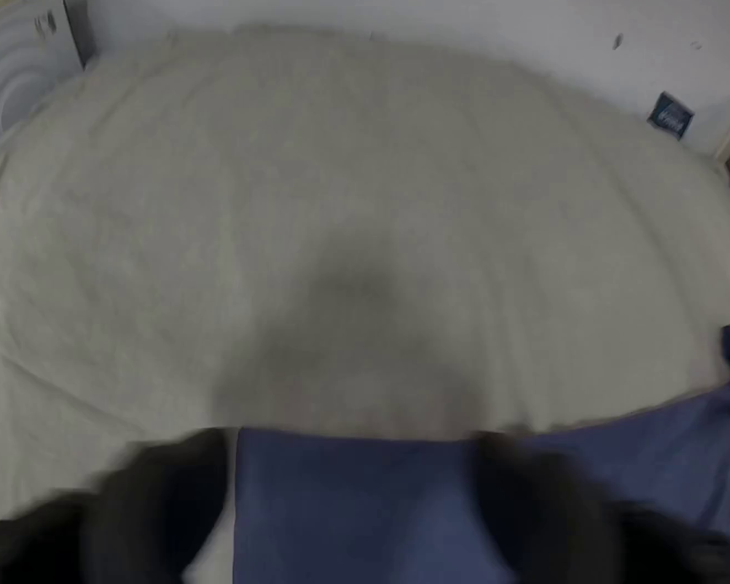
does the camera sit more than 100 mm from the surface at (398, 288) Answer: Yes.
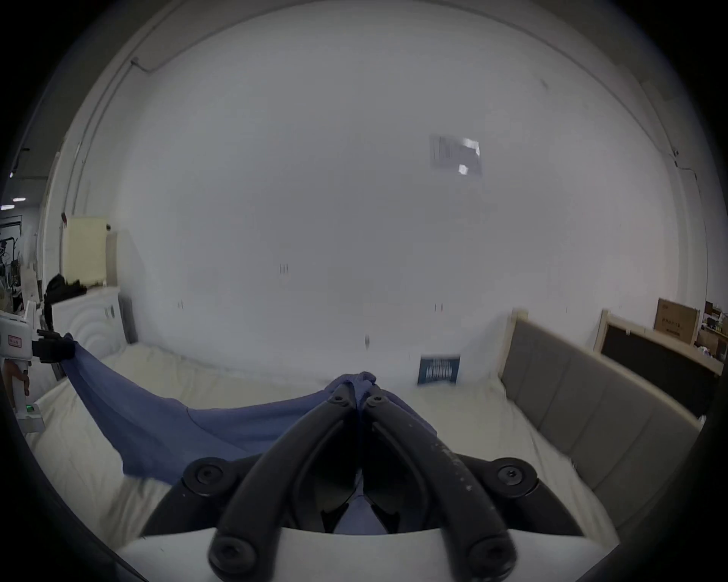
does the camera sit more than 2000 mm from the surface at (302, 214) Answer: No.
